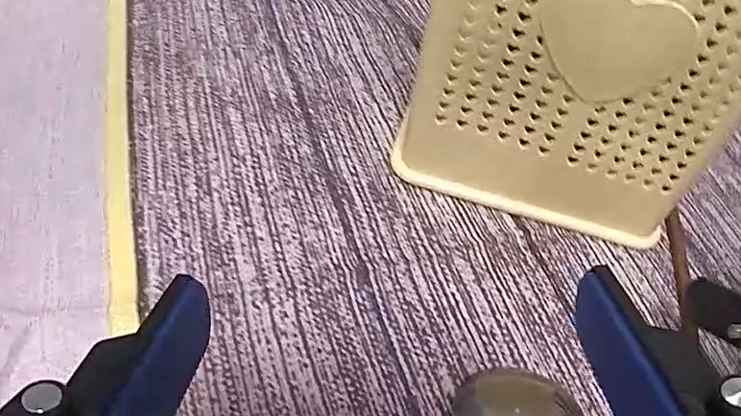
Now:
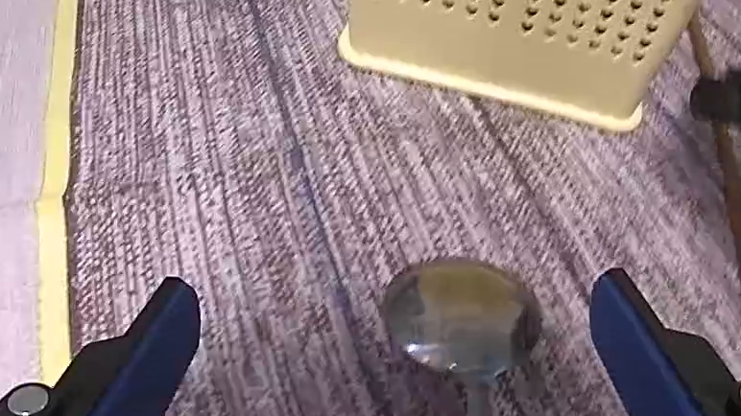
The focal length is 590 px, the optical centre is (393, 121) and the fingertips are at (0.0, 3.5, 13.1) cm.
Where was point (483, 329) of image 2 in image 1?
out of view
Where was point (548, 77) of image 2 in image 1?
[584, 201]
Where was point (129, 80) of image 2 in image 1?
[189, 182]
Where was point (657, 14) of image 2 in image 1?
[688, 154]
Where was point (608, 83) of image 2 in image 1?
[635, 208]
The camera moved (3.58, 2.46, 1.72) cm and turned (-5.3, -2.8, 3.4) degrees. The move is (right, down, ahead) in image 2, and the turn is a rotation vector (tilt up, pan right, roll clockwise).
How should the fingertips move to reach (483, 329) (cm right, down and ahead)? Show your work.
Same point in image 1: out of view, so can't triangulate
Estimated depth ≈ 16.3 cm
Right of the camera ≈ 2.6 cm
Down from the camera ≈ 6.1 cm
Offset = (right, down, depth) - fingertips = (2.6, 6.1, 16.3) - (0.0, 3.5, 13.1) = (2.6, 2.6, 3.2) cm
Is that point where the fingertips would close? no
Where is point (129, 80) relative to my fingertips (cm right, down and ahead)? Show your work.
Same point in image 1: (189, 182)
Lens distortion: too large to triangulate
Estimated depth ≈ 22.3 cm
Right of the camera ≈ -10.8 cm
Down from the camera ≈ -1.6 cm
Offset = (right, down, depth) - fingertips = (-10.8, -1.6, 22.3) - (0.0, 3.5, 13.1) = (-10.8, -5.1, 9.2) cm
Is that point where the fingertips would close? no
